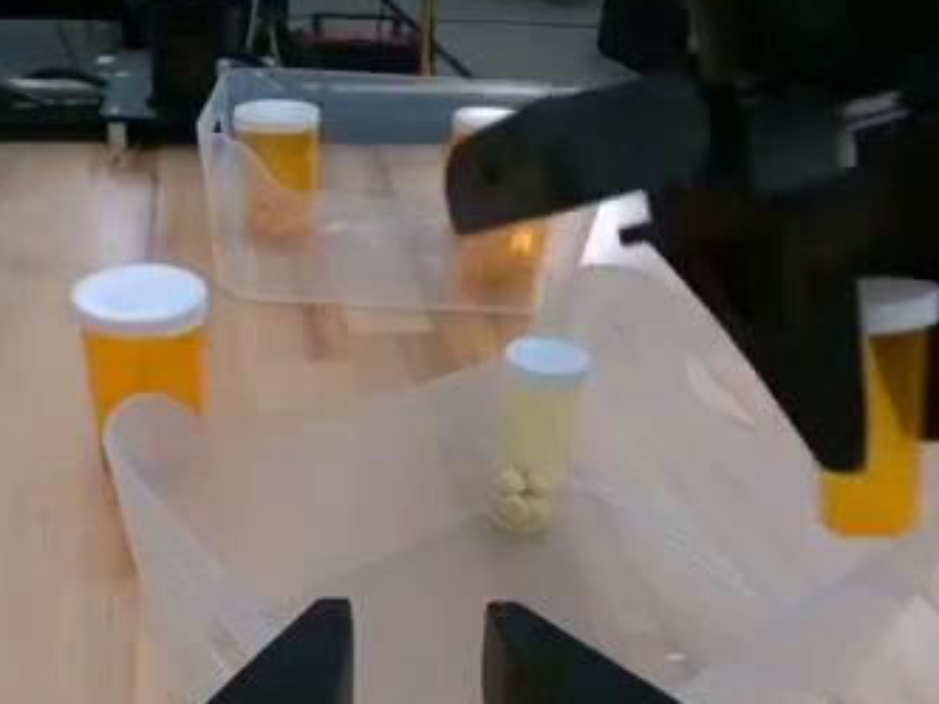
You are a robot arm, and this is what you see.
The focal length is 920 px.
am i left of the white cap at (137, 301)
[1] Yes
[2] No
2
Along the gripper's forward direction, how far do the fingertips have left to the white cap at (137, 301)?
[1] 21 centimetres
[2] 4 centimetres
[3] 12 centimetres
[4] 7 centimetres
1
